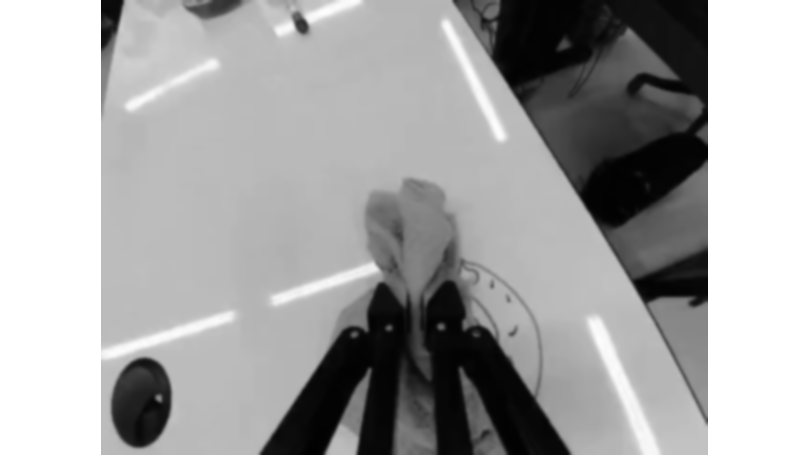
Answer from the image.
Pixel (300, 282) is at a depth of 230 millimetres.
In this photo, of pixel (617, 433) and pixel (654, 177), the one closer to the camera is pixel (617, 433).
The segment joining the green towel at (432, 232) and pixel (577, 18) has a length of 1558 millimetres.
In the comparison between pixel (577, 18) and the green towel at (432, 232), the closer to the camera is the green towel at (432, 232).
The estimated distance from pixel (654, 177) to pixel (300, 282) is 1074 millimetres.
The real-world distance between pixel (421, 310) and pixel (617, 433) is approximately 187 millimetres.
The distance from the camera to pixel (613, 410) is 175 millimetres.
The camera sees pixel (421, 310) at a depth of 152 millimetres.
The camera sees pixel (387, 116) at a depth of 271 millimetres.
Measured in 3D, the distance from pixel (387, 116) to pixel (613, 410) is 354 millimetres.
